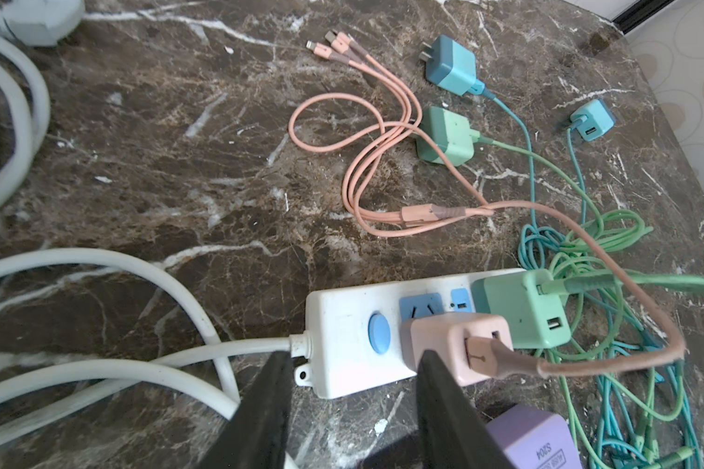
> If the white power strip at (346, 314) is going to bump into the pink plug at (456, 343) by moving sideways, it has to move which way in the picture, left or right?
Right
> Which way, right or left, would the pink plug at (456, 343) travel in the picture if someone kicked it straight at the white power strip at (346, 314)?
Left
